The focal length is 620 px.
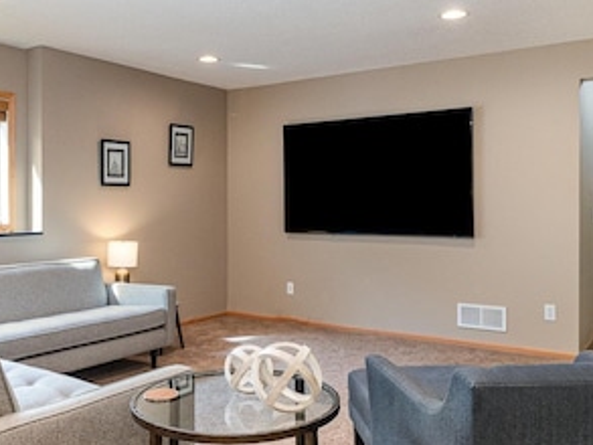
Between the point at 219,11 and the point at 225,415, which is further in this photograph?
the point at 219,11

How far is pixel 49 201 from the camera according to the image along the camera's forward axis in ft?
14.9

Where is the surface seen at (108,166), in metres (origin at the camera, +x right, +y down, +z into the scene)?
(-1.54, -0.46, 4.99)

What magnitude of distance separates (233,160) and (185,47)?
1.89 meters

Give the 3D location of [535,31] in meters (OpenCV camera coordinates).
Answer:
(1.59, -1.29, 4.28)

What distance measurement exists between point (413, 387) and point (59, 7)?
119 inches

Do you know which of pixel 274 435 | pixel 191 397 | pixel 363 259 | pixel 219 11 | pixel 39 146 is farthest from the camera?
pixel 363 259

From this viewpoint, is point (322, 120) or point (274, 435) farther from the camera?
point (322, 120)

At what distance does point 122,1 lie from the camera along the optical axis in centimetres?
346

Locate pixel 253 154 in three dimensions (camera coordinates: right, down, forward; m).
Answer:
(-0.44, -0.68, 6.16)

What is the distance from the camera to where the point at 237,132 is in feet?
20.6

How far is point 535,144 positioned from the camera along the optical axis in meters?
4.77

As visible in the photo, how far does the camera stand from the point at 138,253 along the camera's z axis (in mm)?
5296

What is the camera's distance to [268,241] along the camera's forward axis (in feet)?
20.0

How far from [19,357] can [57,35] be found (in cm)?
219

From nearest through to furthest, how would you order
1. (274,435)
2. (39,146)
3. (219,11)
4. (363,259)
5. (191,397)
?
1. (274,435)
2. (191,397)
3. (219,11)
4. (39,146)
5. (363,259)

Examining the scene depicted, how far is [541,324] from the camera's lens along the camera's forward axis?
15.7 ft

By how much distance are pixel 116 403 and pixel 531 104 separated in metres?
3.91

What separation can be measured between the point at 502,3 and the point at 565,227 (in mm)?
1821

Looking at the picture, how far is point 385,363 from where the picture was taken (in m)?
2.08

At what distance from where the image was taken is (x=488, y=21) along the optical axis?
13.2 ft

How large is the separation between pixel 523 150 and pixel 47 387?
378 cm

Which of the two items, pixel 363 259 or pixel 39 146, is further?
pixel 363 259
